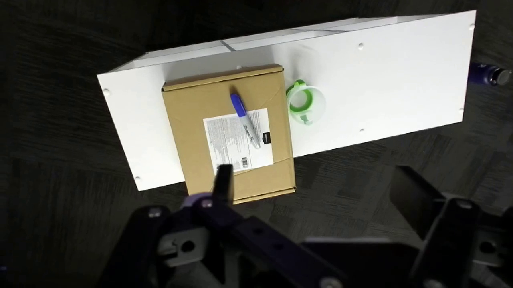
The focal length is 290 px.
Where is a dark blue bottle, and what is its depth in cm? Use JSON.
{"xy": [487, 75], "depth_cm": 124.9}
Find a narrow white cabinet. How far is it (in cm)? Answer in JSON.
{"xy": [400, 76], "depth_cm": 75.3}
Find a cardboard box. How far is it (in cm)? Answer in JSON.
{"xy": [192, 120], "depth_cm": 61.7}
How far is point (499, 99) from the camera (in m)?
1.541
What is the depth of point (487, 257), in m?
0.113
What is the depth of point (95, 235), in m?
1.490
